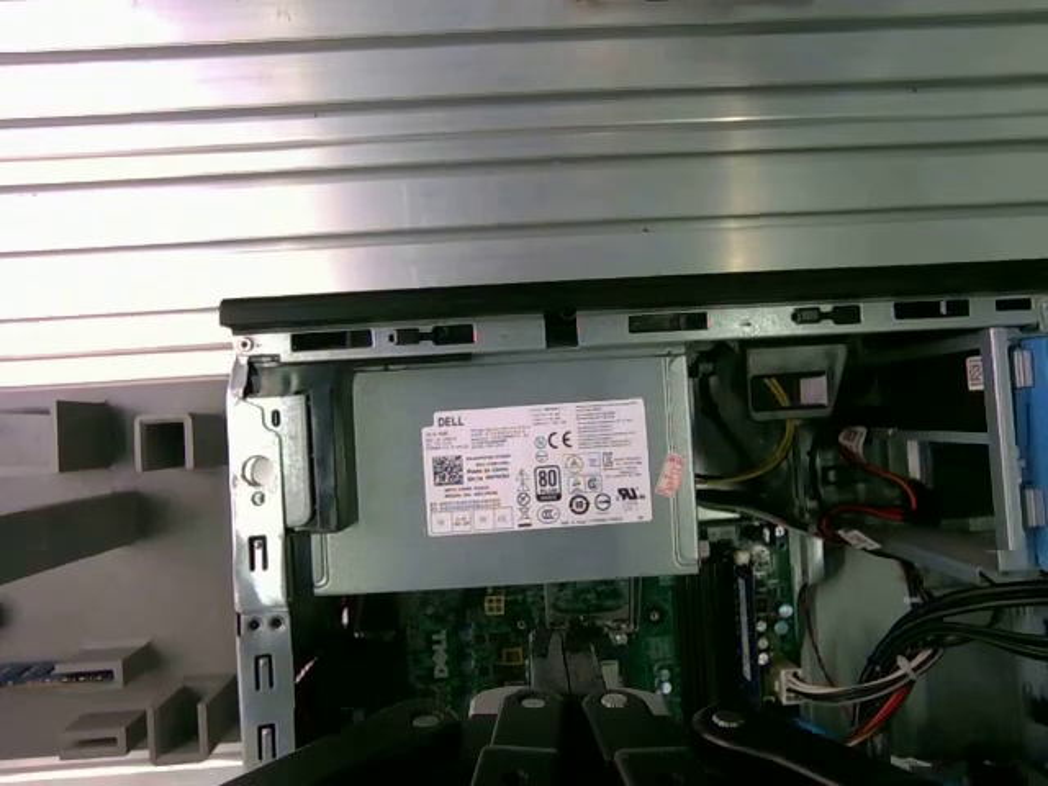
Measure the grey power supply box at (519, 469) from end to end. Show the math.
Physical size ≈ 11.6 cm
Endpoints: (356, 479), (690, 459)
Size in pixels = sqrt((690 - 356)^2 + (479 - 459)^2) = 335 px
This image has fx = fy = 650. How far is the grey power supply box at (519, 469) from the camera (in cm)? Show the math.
Depth = focal length * physical size / size in pixels = 650 * 11.6 / 335 = 22.5 cm
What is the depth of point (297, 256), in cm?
38.3
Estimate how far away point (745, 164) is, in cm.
39.2
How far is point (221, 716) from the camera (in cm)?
34.8
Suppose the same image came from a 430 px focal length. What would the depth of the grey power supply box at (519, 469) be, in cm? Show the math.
Depth = focal length * physical size / size in pixels = 430 * 11.6 / 335 = 14.9 cm
